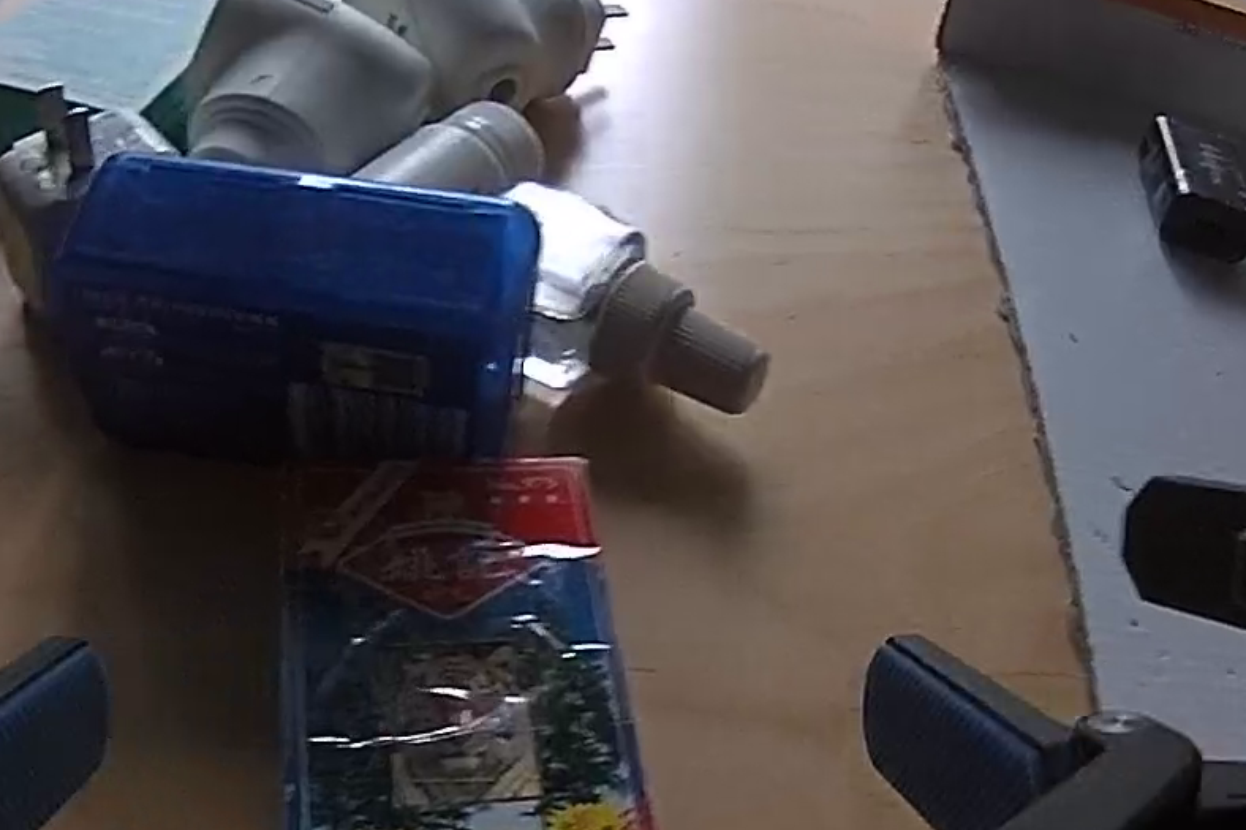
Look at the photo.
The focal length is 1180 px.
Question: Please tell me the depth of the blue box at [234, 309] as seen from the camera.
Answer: 20.9 centimetres

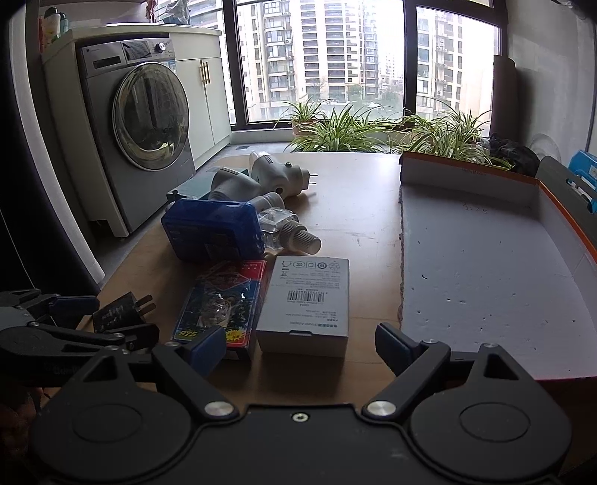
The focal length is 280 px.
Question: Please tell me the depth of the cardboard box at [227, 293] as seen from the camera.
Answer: 20.5 centimetres

